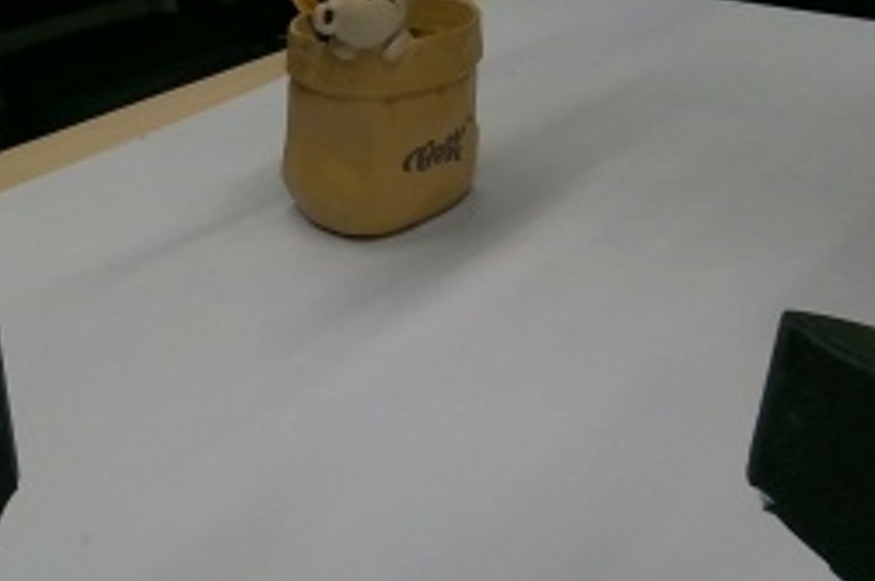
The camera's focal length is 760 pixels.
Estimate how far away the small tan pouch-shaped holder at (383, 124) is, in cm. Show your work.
Actual size ≈ 7.5 cm
Opposite edges: (289, 110), (475, 116)
Apparent size = sqrt((475 - 289)^2 + (116 - 110)^2) = 186 px
Depth = focal length * actual size / apparent size = 760 * 7.5 / 186 = 30.6 cm
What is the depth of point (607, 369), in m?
0.242
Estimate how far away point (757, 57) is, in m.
0.443
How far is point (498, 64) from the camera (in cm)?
46.5
